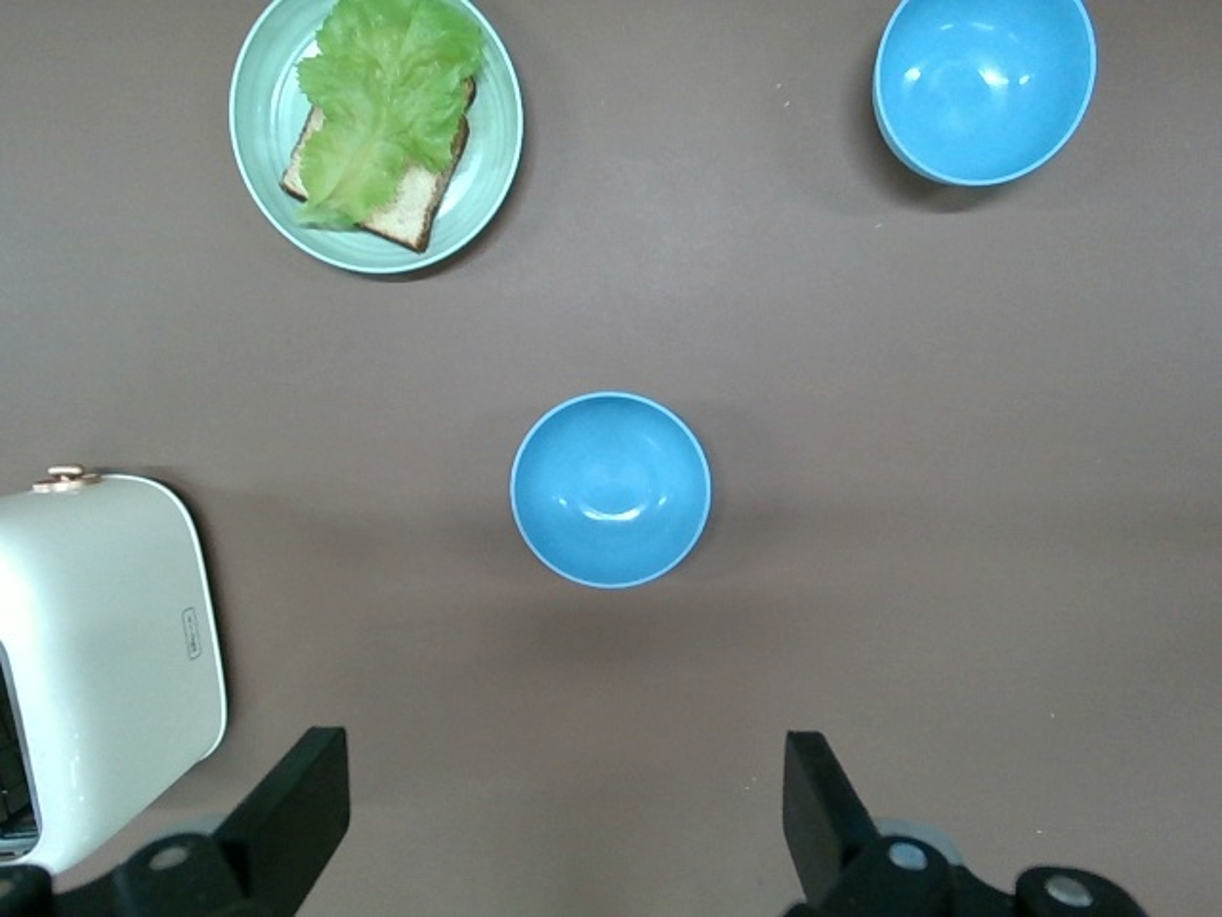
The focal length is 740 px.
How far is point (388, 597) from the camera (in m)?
0.57
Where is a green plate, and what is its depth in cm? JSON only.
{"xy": [270, 106], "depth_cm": 51.8}
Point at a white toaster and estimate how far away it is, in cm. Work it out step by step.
Location: (111, 702)
Opposite edges: (113, 474), (113, 833)
Apparent size = 833 − 474 = 359 px
Physical size ≈ 24.3 cm
Distance = focal length × physical size / apparent size = 740 × 24.3 / 359 = 50.1 cm
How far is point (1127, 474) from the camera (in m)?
0.54
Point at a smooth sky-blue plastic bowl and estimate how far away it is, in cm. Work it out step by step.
Location: (608, 482)
Opposite edges: (510, 490), (711, 490)
Apparent size = 711 − 510 = 201 px
Physical size ≈ 13.7 cm
Distance = focal length × physical size / apparent size = 740 × 13.7 / 201 = 50.4 cm
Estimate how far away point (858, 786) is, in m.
0.58
